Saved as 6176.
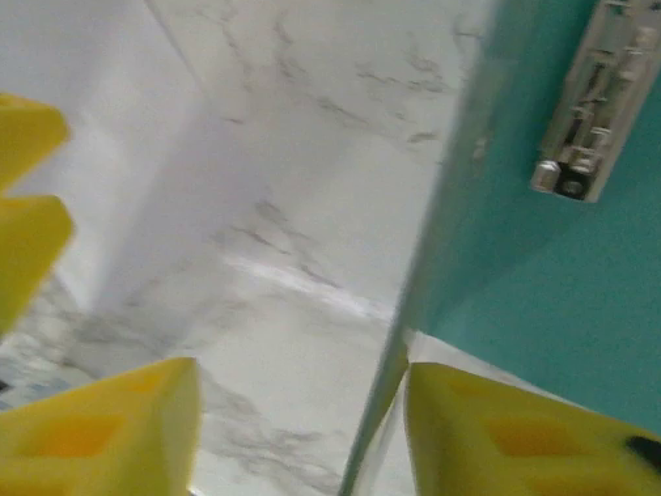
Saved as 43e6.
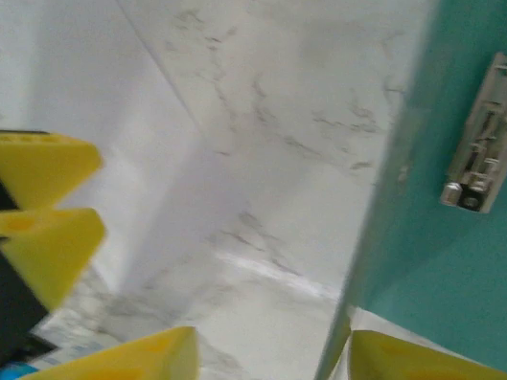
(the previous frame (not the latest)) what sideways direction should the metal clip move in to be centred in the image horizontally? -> left
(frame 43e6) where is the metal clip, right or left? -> right
